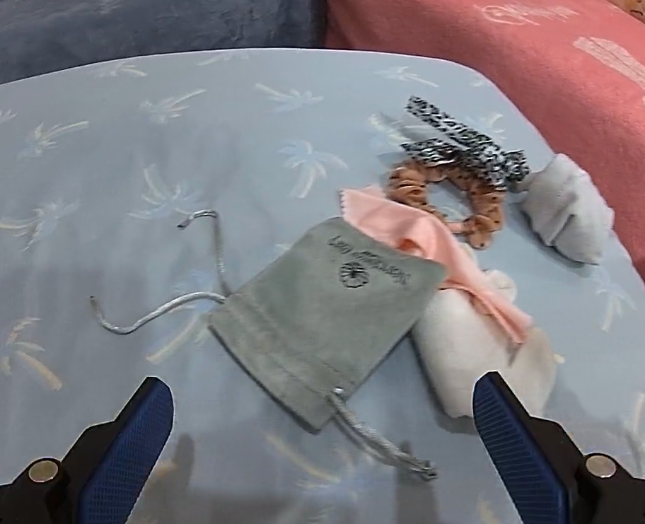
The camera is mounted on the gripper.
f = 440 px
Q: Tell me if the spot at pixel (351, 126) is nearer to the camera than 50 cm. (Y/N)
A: Y
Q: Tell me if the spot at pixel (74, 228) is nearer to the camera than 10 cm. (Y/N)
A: N
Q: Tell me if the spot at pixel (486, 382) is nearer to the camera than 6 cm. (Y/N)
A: N
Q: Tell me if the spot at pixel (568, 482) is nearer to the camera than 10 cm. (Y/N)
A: Y
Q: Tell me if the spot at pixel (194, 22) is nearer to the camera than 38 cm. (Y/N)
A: N
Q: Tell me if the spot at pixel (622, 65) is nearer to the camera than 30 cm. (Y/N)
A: N
